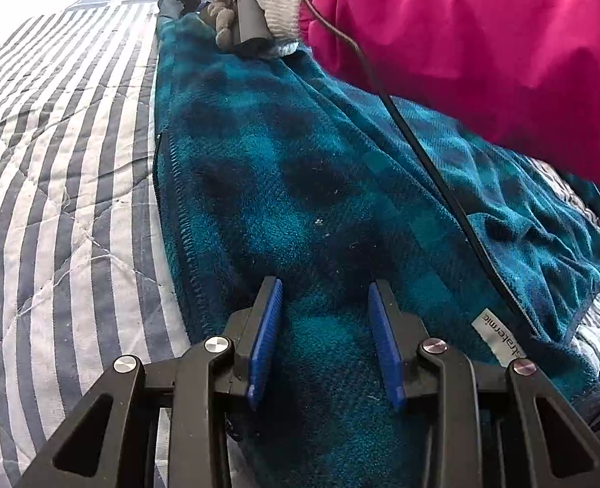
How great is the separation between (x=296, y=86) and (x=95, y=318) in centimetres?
20.4

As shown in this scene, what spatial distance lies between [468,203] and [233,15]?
0.231 m

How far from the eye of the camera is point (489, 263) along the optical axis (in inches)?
5.25

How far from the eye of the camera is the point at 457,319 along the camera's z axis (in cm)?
12.1

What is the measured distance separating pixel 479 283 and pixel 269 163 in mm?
120

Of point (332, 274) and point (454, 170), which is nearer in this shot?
point (332, 274)

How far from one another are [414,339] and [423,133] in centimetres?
22.6

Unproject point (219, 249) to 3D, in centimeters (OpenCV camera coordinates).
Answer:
(-3.1, 0.3, 11.9)

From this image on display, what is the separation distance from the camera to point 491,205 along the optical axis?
0.190 m

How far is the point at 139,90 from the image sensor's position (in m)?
0.204

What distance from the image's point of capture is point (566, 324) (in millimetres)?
154

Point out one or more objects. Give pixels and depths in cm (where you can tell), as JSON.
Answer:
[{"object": "black cable", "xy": [422, 153]}, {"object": "white label", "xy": [496, 337], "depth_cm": 11.6}, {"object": "blue-and-white striped quilt", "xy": [46, 192]}, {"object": "teal-and-navy checked fleece jacket", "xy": [322, 172], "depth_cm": 15.7}, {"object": "magenta sleeve", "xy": [522, 42]}]

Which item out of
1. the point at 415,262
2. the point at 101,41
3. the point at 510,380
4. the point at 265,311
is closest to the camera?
the point at 510,380

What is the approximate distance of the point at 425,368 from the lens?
0.241 feet

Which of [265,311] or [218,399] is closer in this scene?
[218,399]

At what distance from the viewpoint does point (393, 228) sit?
14.4cm

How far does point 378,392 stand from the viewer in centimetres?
9.9

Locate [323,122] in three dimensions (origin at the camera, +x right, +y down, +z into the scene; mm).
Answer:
(14, -77, 186)
